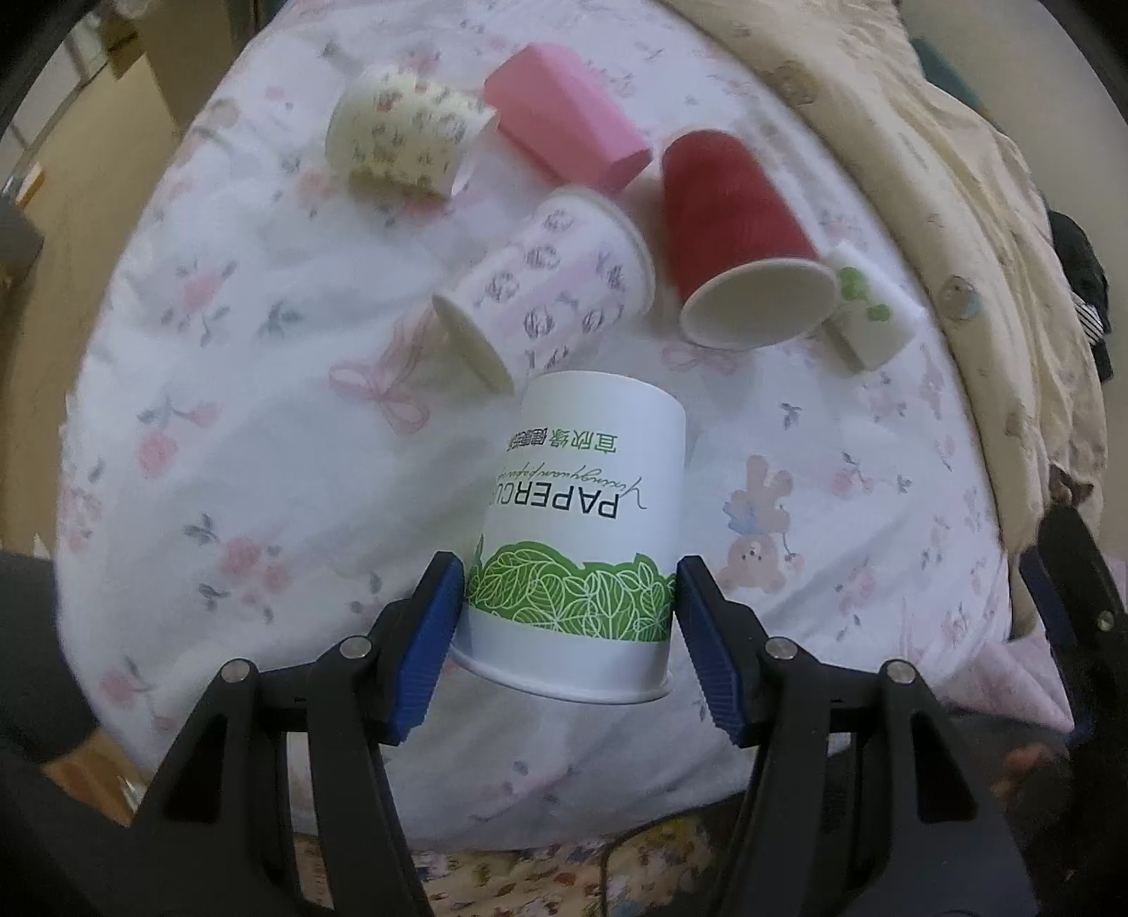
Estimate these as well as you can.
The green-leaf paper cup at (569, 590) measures 5.0 centimeters across.
